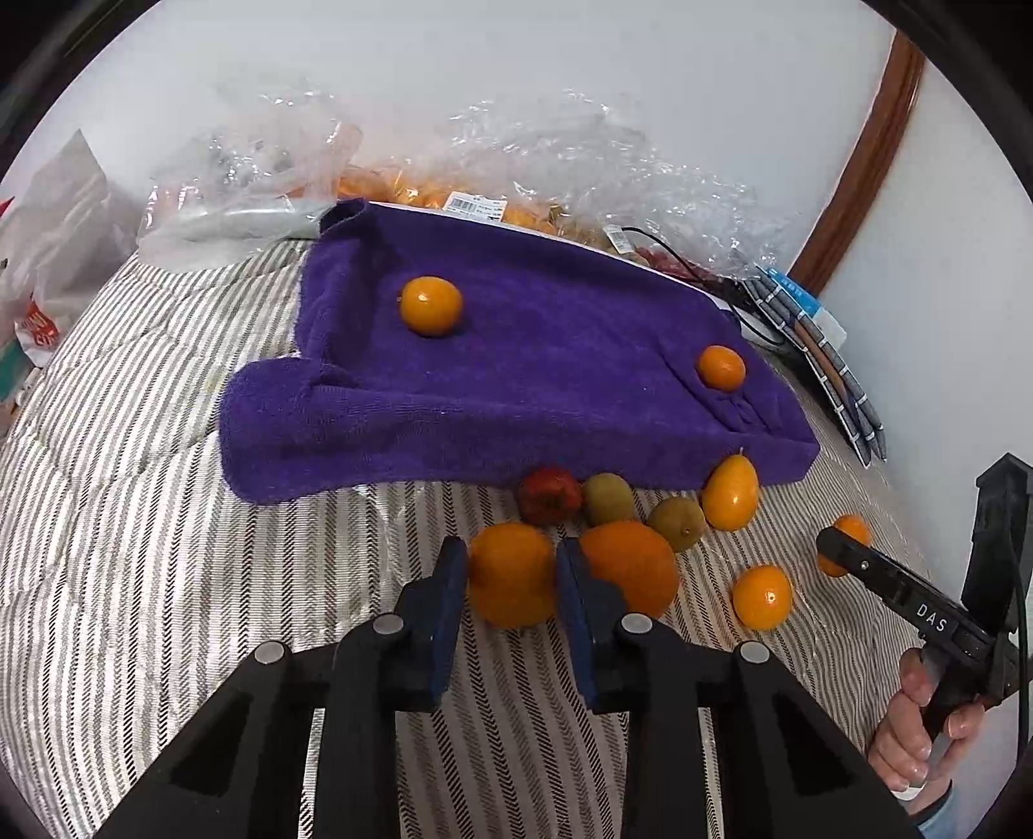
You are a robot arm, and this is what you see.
Versus the smaller orange at (428, 301), is the large orange at (629, 554) further right or further left in the image?
Options: left | right
right
Does the small red fruit at (550, 494) exceed the width that fits between gripper fingers opened to 60 millimeters?
Options: Yes | No
No
From what you can see on screen, is the smaller orange at (428, 301) up or down from the small red fruit at (550, 494)?
Options: down | up
up
The purple towel at (568, 362) needs to end up where the large orange at (629, 554) is; how far left/right, up/down and forward/back should it go by the camera's axes?
Options: 3 millimeters right; 88 millimeters up; 116 millimeters back | 3 millimeters right; 88 millimeters down; 116 millimeters back
3 millimeters right; 88 millimeters down; 116 millimeters back
